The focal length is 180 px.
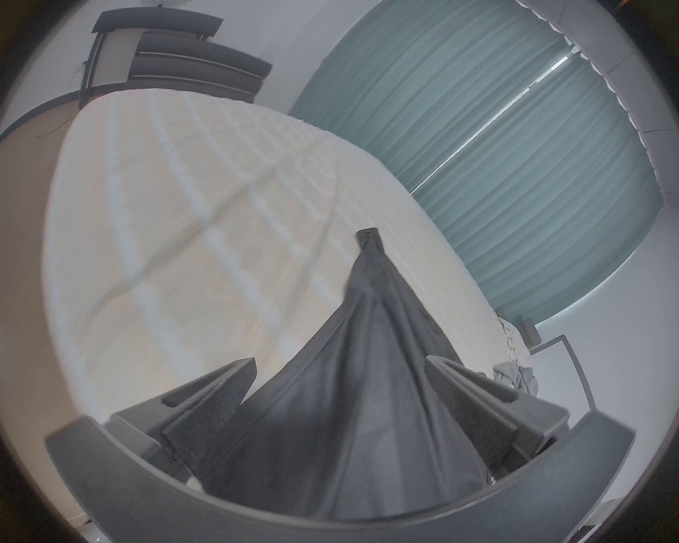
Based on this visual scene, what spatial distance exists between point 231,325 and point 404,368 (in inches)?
7.61

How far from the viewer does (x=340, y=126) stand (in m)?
1.455

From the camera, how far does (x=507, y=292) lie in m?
1.247

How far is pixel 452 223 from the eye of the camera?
1.327 metres

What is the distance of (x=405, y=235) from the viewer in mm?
496

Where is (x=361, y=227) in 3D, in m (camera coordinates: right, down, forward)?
(0.041, -0.082, 0.336)

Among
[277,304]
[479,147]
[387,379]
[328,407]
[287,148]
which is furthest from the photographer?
[479,147]

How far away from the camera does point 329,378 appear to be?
0.463 feet

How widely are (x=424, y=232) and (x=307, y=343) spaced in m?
0.737

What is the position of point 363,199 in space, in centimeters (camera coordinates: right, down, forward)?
(5.9, -17.8, 43.5)

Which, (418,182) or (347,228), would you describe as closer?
(347,228)

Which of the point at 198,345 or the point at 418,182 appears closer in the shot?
the point at 198,345

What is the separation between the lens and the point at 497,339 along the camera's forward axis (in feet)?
2.413

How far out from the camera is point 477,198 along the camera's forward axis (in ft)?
3.795

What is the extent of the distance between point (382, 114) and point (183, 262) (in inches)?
71.38

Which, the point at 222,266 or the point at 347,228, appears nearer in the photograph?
the point at 222,266

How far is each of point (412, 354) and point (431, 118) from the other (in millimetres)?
1692

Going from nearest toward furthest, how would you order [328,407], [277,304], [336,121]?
1. [328,407]
2. [277,304]
3. [336,121]

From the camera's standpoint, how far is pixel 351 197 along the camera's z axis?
390 mm

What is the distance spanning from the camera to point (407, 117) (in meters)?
1.168

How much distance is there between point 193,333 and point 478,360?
2.001ft

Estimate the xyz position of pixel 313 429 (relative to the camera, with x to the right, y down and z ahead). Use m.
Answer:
(-0.019, 0.115, 0.108)

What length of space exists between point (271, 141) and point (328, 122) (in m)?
1.682
